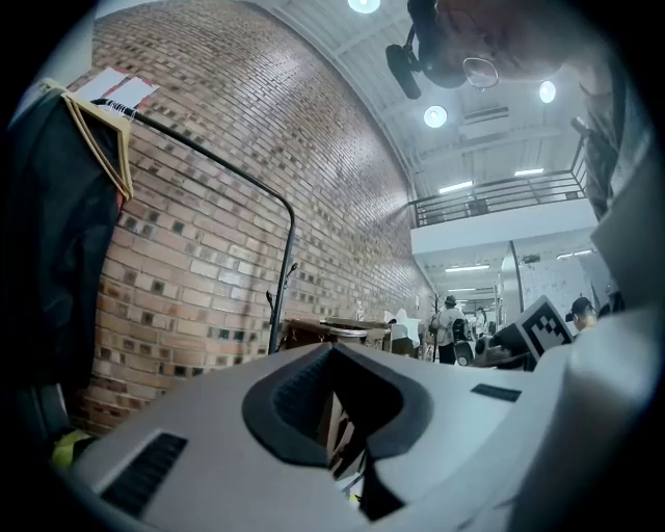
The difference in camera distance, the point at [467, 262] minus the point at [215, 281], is 309 centimetres.
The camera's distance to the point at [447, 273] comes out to 450 centimetres.
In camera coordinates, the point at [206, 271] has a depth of 54 centimetres.
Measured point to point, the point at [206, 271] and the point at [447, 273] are 578 centimetres apart.
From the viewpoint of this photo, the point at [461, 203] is 311 centimetres away.
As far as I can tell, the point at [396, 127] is 343 centimetres from the camera.
